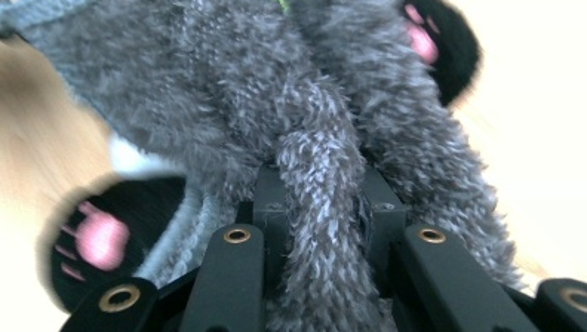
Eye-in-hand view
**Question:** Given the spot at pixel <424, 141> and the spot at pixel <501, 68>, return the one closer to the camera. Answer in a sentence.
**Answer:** Out of the spot at pixel <424, 141> and the spot at pixel <501, 68>, closest to the camera is the spot at pixel <424, 141>.

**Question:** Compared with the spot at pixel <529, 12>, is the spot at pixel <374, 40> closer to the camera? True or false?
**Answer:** true

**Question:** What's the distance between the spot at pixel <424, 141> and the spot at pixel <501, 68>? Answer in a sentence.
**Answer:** The straight-line distance between the spot at pixel <424, 141> and the spot at pixel <501, 68> is 217 mm.

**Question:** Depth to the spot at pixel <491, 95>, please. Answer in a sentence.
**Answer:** Relative to the camera, the spot at pixel <491, 95> sits at a depth of 242 mm.

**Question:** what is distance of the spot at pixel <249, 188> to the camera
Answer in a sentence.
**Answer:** The spot at pixel <249, 188> appears at a camera distance of 99 mm.

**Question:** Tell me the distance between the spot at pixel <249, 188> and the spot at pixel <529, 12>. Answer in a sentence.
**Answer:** In the real scene, the spot at pixel <249, 188> and the spot at pixel <529, 12> are separated by 311 mm, point to point.

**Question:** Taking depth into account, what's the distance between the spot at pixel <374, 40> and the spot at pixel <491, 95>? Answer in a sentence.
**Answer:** The distance separating the spot at pixel <374, 40> and the spot at pixel <491, 95> is roughly 194 mm.

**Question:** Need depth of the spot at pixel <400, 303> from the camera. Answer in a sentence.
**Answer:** The range from the camera to the spot at pixel <400, 303> is 71 mm.

